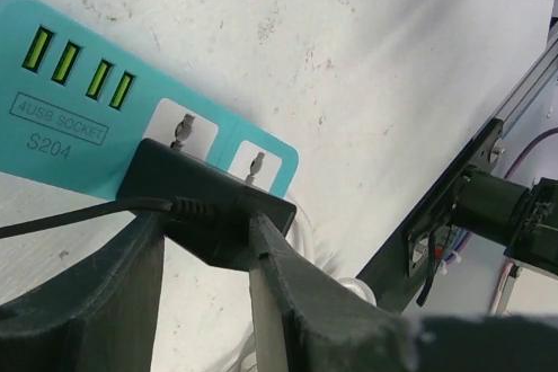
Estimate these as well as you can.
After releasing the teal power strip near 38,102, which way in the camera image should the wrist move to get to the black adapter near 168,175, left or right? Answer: right
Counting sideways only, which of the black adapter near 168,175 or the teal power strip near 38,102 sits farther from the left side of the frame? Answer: the black adapter
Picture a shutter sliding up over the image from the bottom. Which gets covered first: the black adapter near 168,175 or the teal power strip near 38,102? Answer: the black adapter
